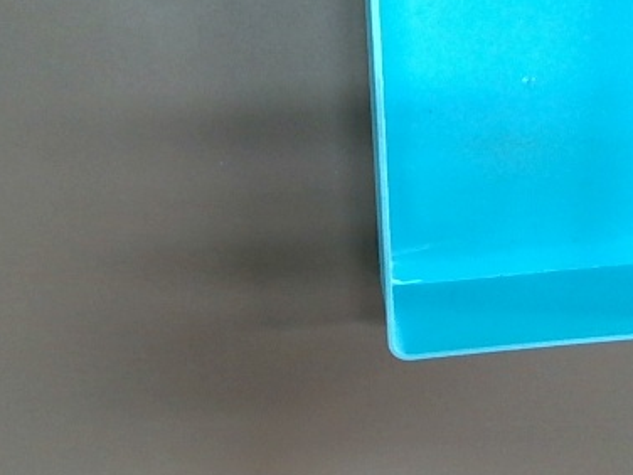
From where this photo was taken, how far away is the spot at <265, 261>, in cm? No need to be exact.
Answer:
53 cm
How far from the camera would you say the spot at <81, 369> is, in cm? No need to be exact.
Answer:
55 cm
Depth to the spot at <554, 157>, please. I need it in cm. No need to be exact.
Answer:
51 cm
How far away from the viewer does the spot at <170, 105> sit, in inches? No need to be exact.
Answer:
19 in
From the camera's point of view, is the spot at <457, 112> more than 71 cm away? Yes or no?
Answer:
No
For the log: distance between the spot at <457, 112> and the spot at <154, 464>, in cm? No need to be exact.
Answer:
40 cm
